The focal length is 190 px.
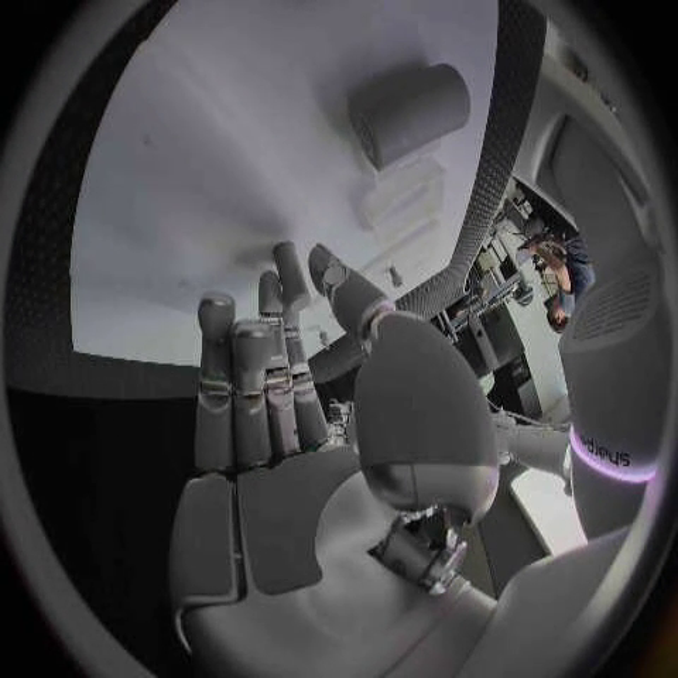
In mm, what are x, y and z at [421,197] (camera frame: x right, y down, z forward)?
(79, -103, 144)

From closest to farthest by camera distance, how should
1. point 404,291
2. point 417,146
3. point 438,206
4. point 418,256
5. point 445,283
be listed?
point 417,146
point 438,206
point 418,256
point 404,291
point 445,283

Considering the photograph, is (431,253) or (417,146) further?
(431,253)

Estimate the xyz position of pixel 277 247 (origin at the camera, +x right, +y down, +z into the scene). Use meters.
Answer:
(-0.039, -0.049, 0.119)

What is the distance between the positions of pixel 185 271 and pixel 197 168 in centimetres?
5.8

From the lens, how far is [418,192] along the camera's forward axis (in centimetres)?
13.9

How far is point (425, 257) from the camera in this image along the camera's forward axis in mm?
247

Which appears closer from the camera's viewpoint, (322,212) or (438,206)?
(322,212)

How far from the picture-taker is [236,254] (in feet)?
0.368

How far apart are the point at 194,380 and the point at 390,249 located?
0.324 meters

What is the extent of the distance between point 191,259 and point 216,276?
2.3cm

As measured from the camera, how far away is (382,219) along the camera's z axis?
153 millimetres

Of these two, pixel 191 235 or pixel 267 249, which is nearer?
pixel 191 235

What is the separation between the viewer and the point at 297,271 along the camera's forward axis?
0.115 metres

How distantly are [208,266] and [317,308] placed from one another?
0.146 metres

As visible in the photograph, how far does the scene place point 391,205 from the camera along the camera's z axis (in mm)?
143

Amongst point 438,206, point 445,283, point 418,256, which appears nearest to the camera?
point 438,206

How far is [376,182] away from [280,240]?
0.078m

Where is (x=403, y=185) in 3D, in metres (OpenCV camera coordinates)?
(0.054, -0.098, 0.127)

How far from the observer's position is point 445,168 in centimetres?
13.1

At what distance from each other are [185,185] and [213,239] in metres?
0.034

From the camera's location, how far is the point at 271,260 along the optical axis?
13.3 centimetres

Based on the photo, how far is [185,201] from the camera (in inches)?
2.67
